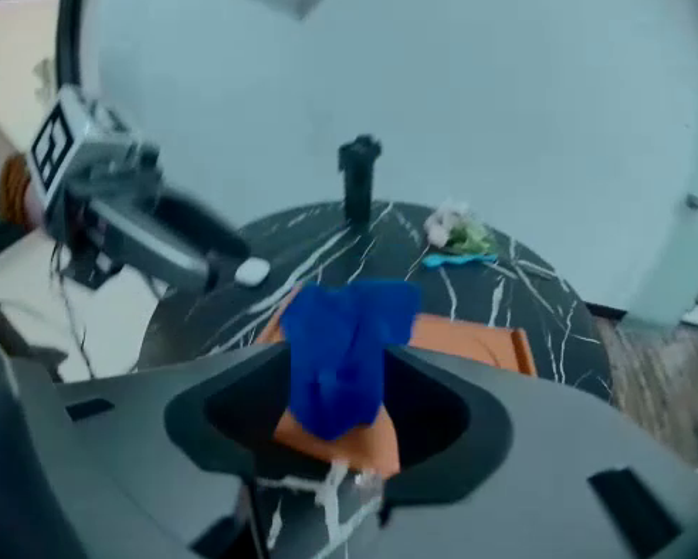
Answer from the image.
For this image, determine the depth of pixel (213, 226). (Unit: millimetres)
It's about 164mm away.
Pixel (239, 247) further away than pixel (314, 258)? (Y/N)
N
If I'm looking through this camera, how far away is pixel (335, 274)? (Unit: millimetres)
Around 374mm.
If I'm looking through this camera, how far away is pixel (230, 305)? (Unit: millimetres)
The camera is 308mm from pixel (230, 305).
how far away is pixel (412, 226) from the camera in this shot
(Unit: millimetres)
Close to 527mm.
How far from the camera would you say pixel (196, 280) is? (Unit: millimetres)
Looks like 110mm.
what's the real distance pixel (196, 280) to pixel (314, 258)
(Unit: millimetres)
Roughly 304mm.
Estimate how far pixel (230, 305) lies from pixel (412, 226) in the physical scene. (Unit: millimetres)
They're about 447mm apart.
